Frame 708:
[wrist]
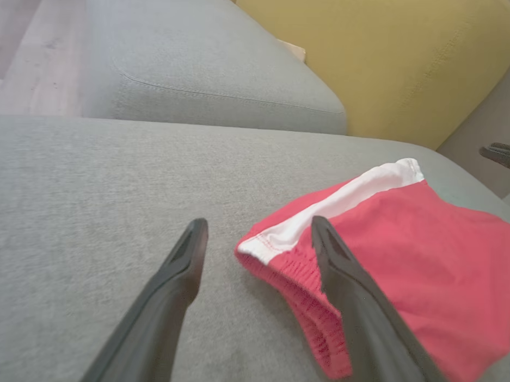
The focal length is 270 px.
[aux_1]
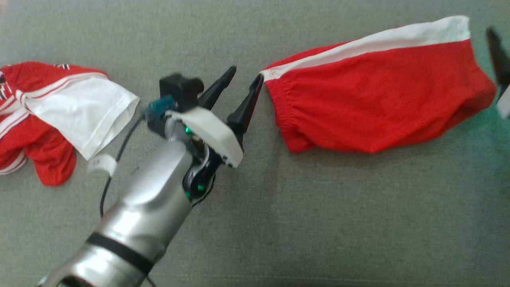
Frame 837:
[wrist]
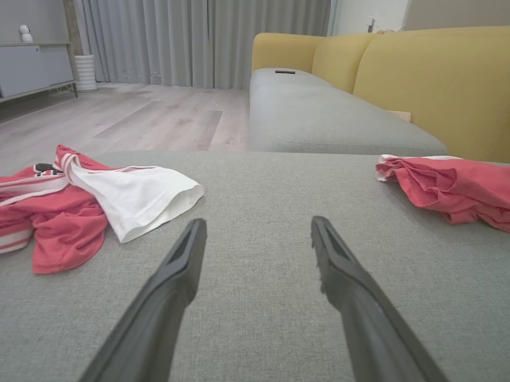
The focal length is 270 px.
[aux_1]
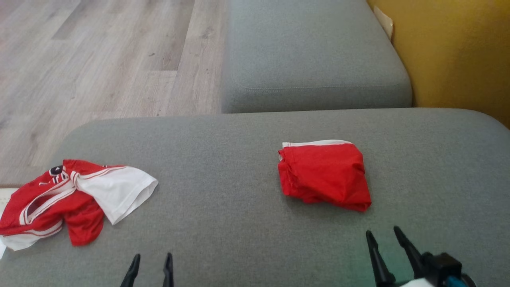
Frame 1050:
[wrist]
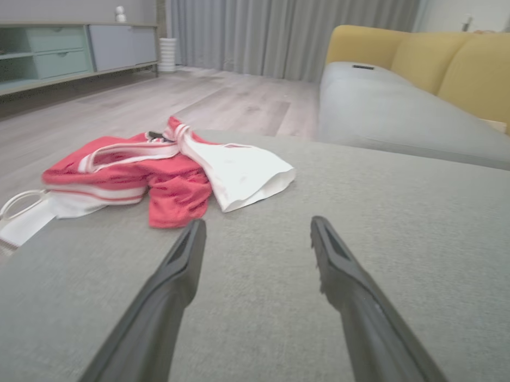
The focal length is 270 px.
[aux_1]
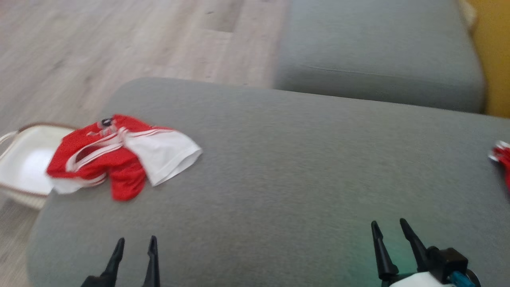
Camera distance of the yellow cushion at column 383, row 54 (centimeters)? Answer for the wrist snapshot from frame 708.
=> 64.6 centimeters
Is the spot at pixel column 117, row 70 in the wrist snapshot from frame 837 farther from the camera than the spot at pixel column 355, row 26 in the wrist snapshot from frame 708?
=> Yes
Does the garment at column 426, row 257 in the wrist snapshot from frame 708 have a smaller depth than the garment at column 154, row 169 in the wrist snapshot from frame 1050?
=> Yes
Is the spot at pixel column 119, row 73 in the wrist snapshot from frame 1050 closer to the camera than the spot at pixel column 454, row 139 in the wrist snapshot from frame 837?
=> No
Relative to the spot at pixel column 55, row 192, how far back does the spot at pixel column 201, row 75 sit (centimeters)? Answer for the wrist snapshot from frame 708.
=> 30.8 centimeters
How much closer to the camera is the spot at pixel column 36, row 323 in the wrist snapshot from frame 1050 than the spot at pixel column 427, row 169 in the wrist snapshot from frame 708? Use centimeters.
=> 25.4 centimeters
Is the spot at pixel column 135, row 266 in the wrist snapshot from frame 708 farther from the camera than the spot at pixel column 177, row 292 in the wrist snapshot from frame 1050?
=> Yes
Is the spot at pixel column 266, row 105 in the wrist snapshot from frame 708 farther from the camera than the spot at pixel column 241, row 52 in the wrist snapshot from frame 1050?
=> No
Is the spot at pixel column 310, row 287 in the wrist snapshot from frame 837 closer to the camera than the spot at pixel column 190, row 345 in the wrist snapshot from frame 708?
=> No
